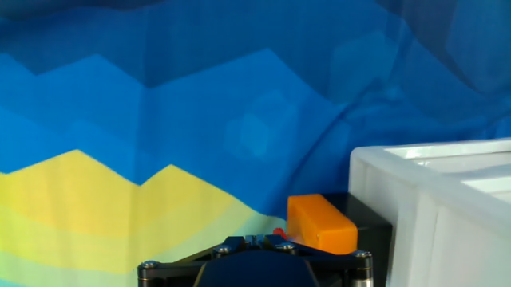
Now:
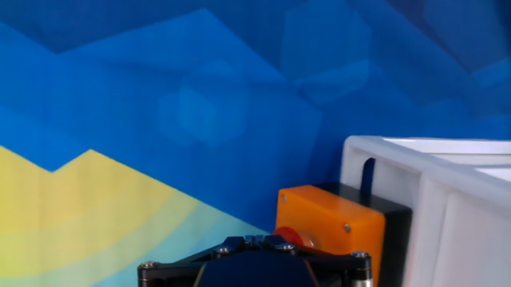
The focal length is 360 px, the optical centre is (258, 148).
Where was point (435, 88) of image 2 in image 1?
[478, 101]
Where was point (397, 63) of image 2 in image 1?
[446, 82]
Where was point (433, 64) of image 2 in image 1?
[477, 81]
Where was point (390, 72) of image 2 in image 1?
[440, 90]
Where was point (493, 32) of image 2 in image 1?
out of view
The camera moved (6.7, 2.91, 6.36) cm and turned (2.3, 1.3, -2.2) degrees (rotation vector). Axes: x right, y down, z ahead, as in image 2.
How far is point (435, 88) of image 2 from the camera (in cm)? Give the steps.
Match in image 1: (478, 101)
Lens distortion: small
Without the rotation = (478, 101) rotated by (-2.3, -1.3, 2.2) degrees = (467, 124)
Parallax in y = 124 − 88 = 36 px
Pixels from centre = 124 − 148 = -24 px
Depth = (focal length × move down − pixels from centre × move ahead) / parallax = (360 × 2.91 − (-24) × 6.36) / 36 = (1047.6 − (-152.64)) / 36 = 1200.24 / 36 = 33.3 cm
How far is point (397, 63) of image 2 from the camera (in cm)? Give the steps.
Match in image 1: (446, 82)
Lens distortion: small
Without the rotation = (446, 82) rotated by (-2.3, -1.3, 2.2) degrees = (437, 104)
Parallax in y = 104 − 63 = 41 px
Pixels from centre = 104 − 148 = -44 px
Depth = (focal length × move down − pixels from centre × move ahead) / parallax = (360 × 2.91 − (-44) × 6.36) / 41 = (1047.6 − (-279.84)) / 41 = 1327.44 / 41 = 32.4 cm
